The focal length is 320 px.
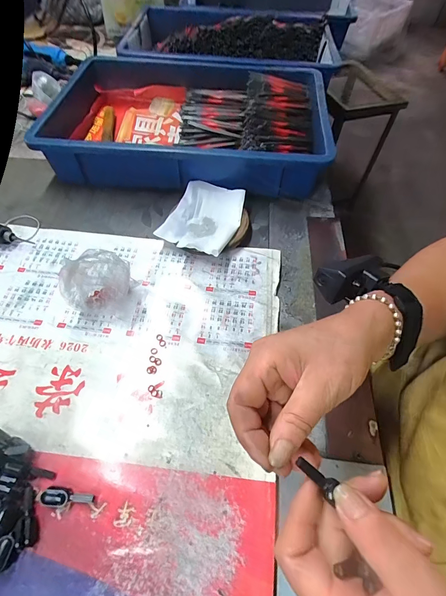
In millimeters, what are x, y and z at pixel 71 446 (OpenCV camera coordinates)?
(-143, 139, 300)

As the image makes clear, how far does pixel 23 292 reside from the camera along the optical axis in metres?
0.395

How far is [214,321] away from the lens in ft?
1.224

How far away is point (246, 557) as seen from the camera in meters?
0.254

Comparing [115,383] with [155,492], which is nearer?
[155,492]

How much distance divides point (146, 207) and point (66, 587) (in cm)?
43.6

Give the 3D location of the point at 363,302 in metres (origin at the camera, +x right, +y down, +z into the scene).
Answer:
(0.111, 0.004, 0.253)

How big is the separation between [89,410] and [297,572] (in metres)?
0.232

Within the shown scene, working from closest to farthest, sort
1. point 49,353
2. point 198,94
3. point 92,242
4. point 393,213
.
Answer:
point 49,353 < point 92,242 < point 198,94 < point 393,213

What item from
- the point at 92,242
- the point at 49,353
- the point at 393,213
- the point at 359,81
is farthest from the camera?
the point at 393,213

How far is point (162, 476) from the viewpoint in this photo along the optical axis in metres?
0.285

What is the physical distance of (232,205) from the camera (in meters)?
0.460

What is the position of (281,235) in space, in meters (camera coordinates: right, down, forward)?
(0.084, -0.089, 0.452)

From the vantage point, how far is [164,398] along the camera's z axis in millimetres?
323

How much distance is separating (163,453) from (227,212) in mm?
319

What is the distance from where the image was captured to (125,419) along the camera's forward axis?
1.026 ft

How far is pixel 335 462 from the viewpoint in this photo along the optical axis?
0.285 m

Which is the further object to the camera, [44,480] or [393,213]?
[393,213]

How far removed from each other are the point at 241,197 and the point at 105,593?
44.1cm

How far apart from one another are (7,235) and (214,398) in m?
0.350

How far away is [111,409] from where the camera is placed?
31.8cm

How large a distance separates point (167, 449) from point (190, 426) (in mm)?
29

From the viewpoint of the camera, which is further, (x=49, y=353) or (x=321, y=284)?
(x=49, y=353)
